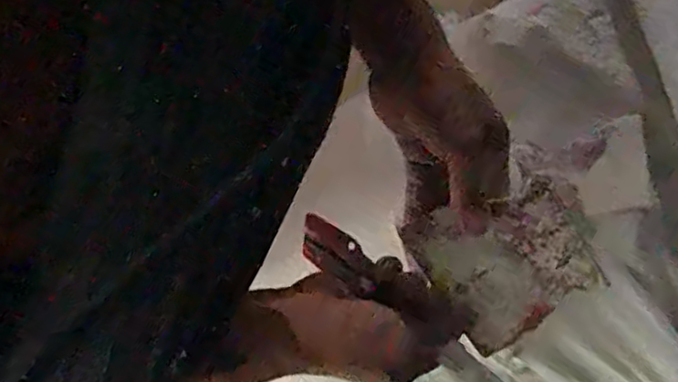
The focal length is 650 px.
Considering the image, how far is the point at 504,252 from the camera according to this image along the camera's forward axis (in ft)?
1.442

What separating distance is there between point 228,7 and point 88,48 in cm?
8.4

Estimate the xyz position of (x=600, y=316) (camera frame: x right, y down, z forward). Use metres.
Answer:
(0.232, 0.111, 0.560)

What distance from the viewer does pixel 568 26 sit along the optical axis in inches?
21.85

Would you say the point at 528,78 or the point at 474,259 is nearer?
the point at 474,259

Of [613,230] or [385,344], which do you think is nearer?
[385,344]

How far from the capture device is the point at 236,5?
40.6 centimetres

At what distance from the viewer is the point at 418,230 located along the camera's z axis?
0.447 meters

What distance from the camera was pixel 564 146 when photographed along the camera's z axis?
0.557 meters

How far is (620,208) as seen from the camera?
54.1 cm

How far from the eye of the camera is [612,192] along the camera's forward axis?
21.32 inches

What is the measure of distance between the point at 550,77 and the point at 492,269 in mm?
212

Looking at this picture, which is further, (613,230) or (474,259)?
(613,230)

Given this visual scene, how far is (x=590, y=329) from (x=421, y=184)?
9.55 inches

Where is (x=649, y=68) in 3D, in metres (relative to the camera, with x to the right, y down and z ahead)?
(0.274, -0.108, 0.537)

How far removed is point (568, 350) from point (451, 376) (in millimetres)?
107

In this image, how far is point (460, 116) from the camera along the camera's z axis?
417 millimetres

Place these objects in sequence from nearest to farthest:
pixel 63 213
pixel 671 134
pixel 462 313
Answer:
pixel 63 213 → pixel 462 313 → pixel 671 134

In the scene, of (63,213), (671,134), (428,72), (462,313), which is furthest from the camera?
(671,134)

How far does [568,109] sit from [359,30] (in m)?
0.242

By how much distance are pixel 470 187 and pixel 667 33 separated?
0.271m

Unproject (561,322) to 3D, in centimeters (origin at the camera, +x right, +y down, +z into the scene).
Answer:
(19.7, 11.5, 56.2)

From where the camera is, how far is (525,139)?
56.6 cm
